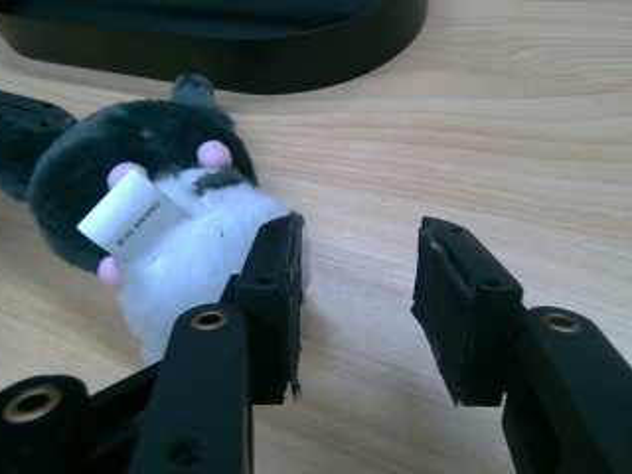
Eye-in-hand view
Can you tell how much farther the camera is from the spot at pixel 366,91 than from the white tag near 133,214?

4.6 inches

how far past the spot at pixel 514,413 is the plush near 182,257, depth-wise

0.9 inches

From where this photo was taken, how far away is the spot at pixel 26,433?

2.0 inches

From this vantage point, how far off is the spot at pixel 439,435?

4.6 inches

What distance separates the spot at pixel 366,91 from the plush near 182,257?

5.7 inches

